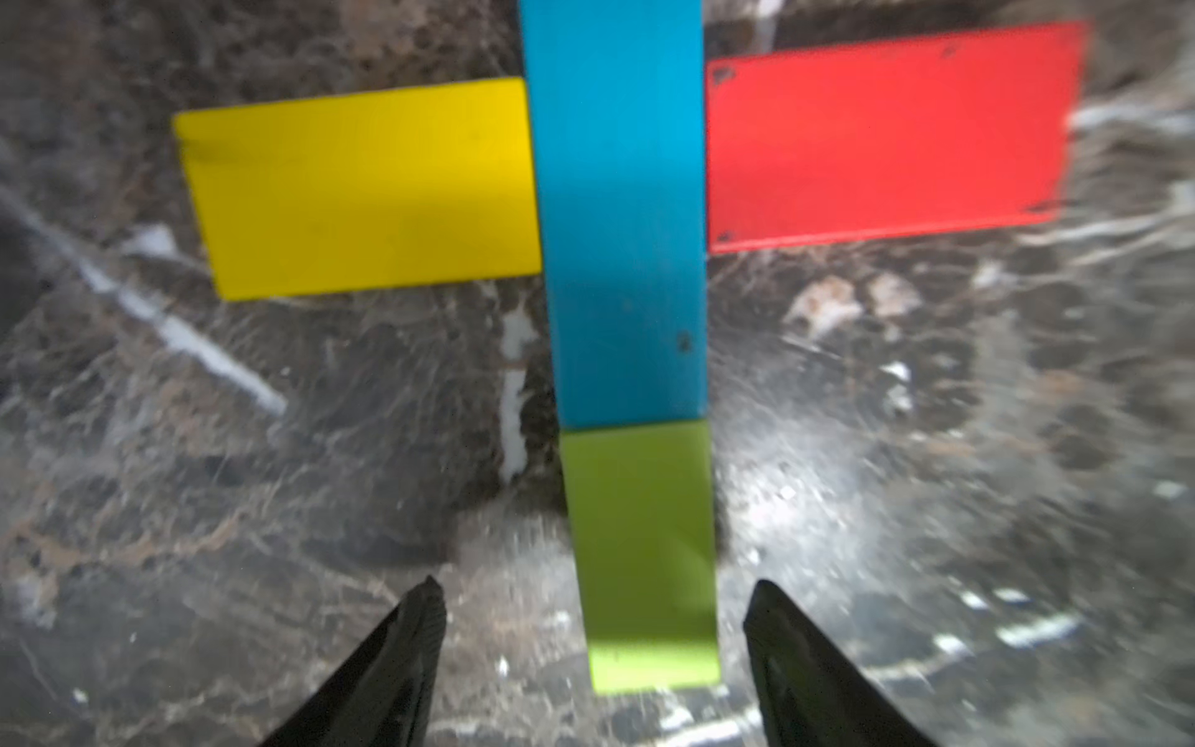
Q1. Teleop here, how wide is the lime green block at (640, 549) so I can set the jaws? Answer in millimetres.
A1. 30 millimetres wide.

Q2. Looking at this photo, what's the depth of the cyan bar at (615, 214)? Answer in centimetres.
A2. It's roughly 7.4 centimetres from the lens.

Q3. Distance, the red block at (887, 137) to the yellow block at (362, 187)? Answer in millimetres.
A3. They're about 90 millimetres apart.

